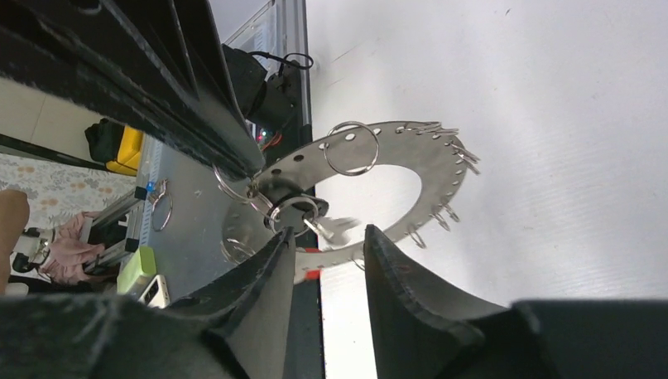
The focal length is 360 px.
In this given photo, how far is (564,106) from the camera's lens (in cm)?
30.6

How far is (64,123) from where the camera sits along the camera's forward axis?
239.8 centimetres

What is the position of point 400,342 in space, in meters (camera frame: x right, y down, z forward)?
(0.014, 0.032, 0.074)

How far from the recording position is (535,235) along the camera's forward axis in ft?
0.949

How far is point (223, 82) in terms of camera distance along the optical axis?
0.509 ft

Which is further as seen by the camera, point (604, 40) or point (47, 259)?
point (47, 259)

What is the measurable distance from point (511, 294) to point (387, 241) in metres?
0.218

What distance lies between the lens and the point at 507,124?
333 mm

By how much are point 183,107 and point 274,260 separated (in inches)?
2.57

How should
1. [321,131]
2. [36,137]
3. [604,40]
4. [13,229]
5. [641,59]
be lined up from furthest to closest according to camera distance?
[36,137] > [13,229] > [321,131] > [604,40] > [641,59]

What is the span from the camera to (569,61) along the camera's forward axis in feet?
1.033

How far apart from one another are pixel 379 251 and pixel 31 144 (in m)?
2.848

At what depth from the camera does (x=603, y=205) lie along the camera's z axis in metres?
0.267

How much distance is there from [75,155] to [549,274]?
2863 mm

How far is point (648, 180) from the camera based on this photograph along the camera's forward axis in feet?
0.836

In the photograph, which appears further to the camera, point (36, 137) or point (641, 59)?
point (36, 137)

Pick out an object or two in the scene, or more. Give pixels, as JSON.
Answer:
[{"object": "small silver key", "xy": [333, 229]}, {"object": "keyring", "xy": [351, 148]}]

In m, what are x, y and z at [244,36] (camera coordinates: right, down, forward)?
(-0.185, -0.315, 0.738)
